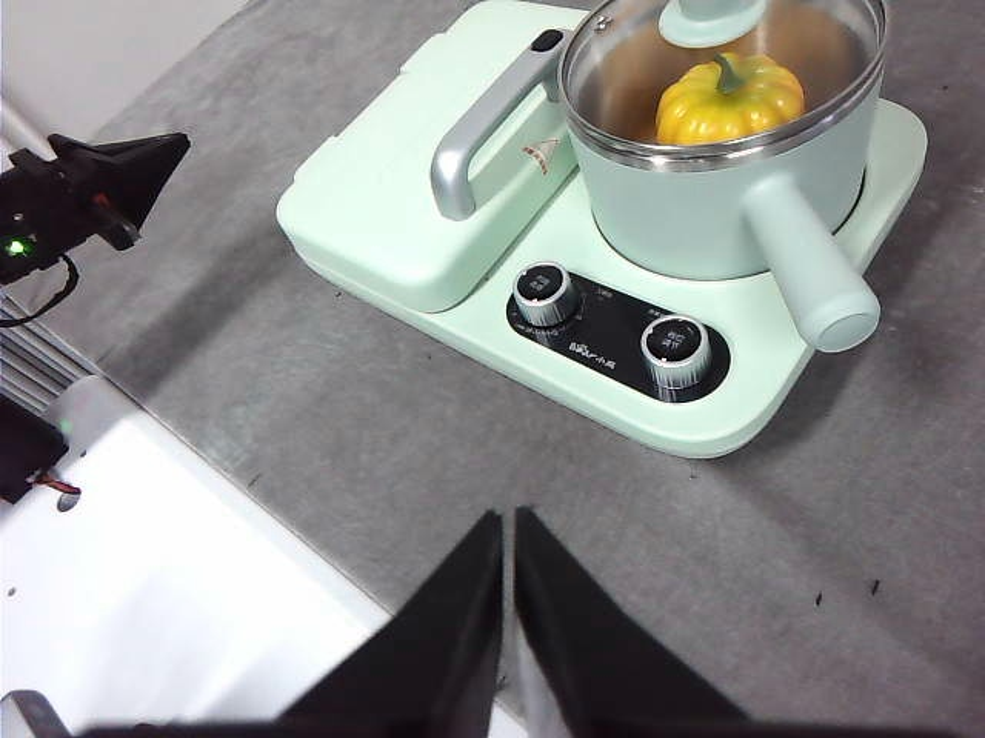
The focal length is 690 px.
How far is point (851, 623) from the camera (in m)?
0.321
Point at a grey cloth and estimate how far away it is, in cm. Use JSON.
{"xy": [371, 437], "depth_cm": 45.8}
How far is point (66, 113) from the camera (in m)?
1.332
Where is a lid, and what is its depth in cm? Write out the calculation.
Location: (808, 49)
Endpoints: (562, 84), (874, 84)
Size in pixels = 874 − 562 = 312 px
True size ≈ 14.8 cm
Depth = focal length × true size / size in pixels = 690 × 14.8 / 312 = 32.7 cm
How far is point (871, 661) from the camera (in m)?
0.310
